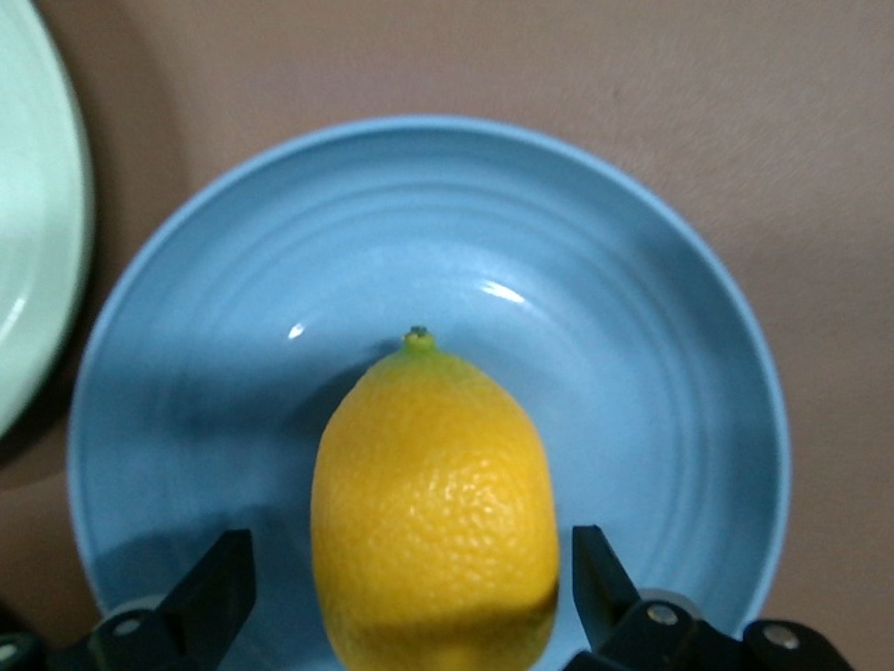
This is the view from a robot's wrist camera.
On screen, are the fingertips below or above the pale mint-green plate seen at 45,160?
below
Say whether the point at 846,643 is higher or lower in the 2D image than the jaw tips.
lower
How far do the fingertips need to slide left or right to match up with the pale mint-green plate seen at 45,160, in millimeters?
99 left
